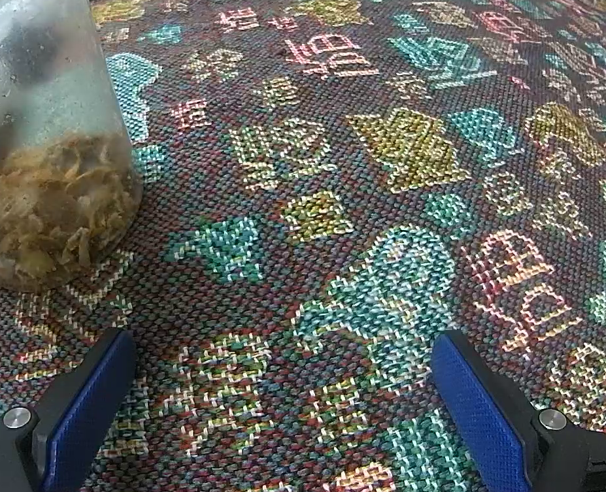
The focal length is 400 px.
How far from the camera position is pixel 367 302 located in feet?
0.410

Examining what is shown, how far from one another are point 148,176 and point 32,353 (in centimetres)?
8.3

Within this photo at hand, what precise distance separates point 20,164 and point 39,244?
3.0 cm

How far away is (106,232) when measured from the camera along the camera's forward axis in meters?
0.128

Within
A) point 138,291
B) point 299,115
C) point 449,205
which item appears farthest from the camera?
point 299,115

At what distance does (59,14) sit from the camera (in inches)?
3.07

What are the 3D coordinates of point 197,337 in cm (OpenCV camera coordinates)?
(-3.1, 2.8, 11.6)

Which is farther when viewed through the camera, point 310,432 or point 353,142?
point 353,142

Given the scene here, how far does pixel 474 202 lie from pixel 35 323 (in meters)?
0.169

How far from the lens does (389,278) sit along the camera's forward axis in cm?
13.0

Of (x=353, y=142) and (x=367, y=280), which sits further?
(x=353, y=142)

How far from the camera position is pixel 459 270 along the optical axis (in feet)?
0.434

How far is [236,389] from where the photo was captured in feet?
0.354

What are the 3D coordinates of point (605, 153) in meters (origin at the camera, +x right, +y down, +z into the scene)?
(0.167, -0.047, 0.170)

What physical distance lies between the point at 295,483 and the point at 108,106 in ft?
0.422

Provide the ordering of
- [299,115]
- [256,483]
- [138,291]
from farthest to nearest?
1. [299,115]
2. [138,291]
3. [256,483]

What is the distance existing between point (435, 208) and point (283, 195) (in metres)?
0.058

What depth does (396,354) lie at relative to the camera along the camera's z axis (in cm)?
11.6

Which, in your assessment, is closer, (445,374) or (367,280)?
(445,374)

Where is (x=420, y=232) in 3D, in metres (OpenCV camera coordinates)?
(0.042, -0.005, 0.141)

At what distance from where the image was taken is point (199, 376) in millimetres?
109

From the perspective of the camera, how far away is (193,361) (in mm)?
112

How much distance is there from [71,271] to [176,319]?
1.67 inches
